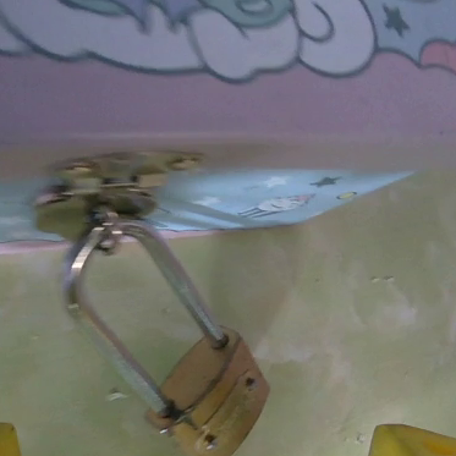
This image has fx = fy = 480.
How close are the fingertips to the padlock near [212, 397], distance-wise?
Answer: 1.8 cm
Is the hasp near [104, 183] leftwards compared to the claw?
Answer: yes
